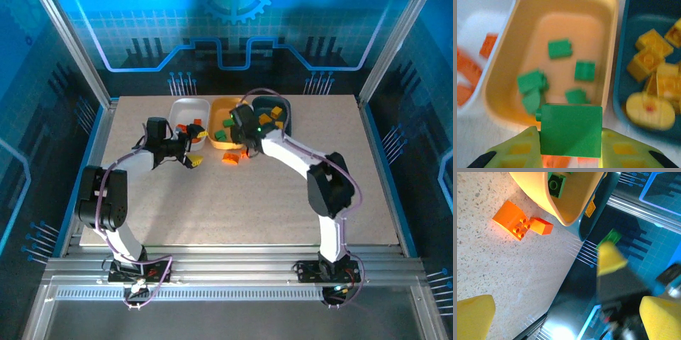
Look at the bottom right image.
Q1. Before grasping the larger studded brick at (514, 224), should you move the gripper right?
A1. No

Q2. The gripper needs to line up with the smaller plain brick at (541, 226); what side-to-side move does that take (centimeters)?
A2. It comes to 4.4 centimeters left.

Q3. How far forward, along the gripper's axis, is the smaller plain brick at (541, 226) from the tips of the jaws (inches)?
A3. Looks like 6.6 inches.

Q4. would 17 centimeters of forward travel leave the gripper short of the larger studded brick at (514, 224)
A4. No

